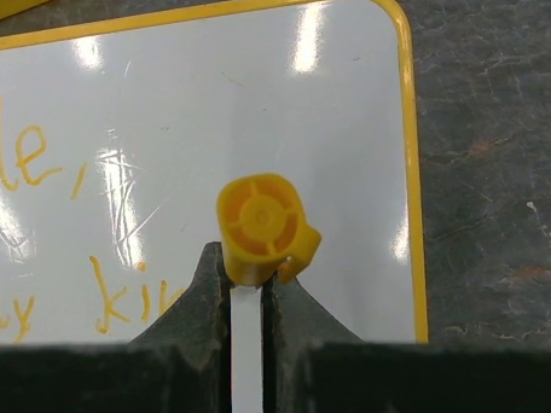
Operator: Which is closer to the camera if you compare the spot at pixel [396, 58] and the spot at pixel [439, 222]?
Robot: spot at pixel [396, 58]
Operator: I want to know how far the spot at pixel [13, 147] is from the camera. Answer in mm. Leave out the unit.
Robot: 226
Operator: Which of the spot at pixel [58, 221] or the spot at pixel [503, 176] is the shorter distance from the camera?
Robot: spot at pixel [58, 221]
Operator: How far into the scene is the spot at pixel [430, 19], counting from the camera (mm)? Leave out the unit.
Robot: 424
